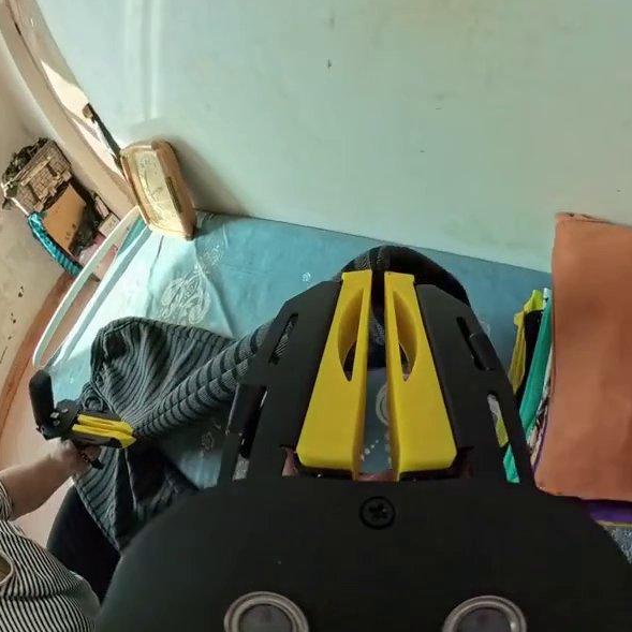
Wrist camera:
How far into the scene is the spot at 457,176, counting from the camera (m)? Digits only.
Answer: 0.362
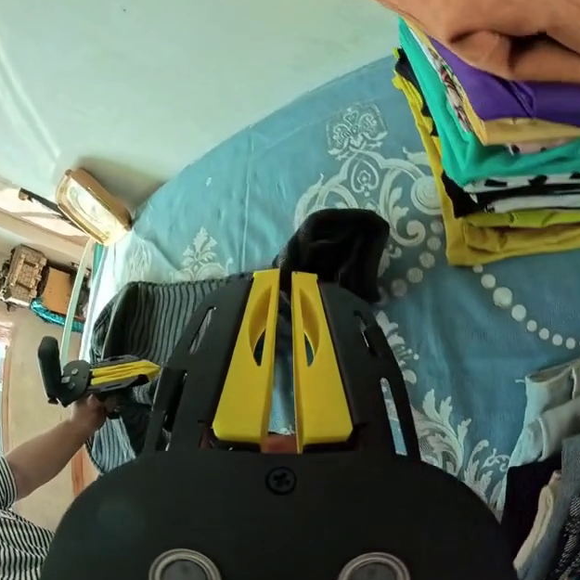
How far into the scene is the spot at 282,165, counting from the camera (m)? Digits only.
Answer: 0.378
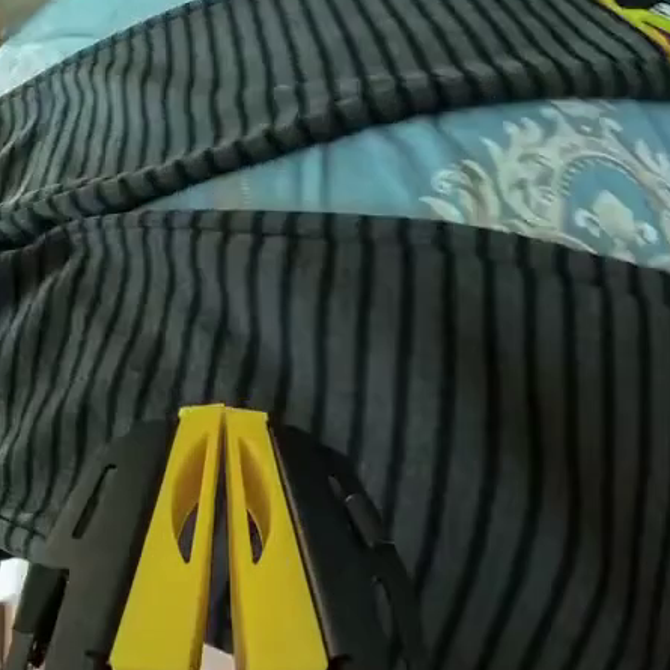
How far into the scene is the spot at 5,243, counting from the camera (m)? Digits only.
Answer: 0.296
